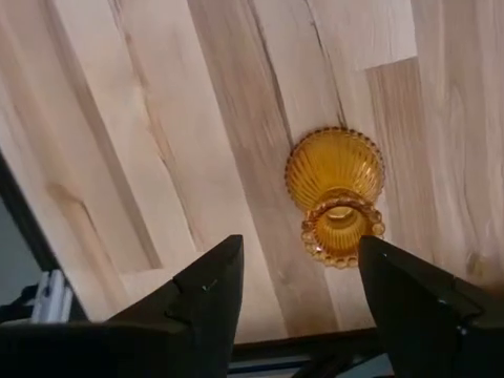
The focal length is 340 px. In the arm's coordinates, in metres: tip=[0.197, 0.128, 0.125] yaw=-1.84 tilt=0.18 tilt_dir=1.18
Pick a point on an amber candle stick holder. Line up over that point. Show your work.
Amber candle stick holder: pixel (335, 162)
Where the gripper would land: (324, 162)
Error right in the picture ≈ 0.007 m
Error up in the picture ≈ 0.000 m
Picture right, in the arm's axes = (cos(yaw), sin(yaw)) = (cos(-1.84), sin(-1.84)) = (-0.266, -0.964)
Picture up, in the arm's axes = (-sin(yaw), cos(yaw)) = (0.964, -0.266)
Move = error right * picture right + error up * picture up = 0.007 * (-0.266, -0.964) + 0.000 * (0.964, -0.266) = (-0.002, -0.007) m
New position = tip + move = (0.197, 0.128) + (-0.002, -0.007) = (0.195, 0.121) m
Length of the move = sqrt((-0.002)^2 + (-0.007)^2) = 0.007 m
Lined up already (within 0.02 m)? 0.007 < 0.02, so yes
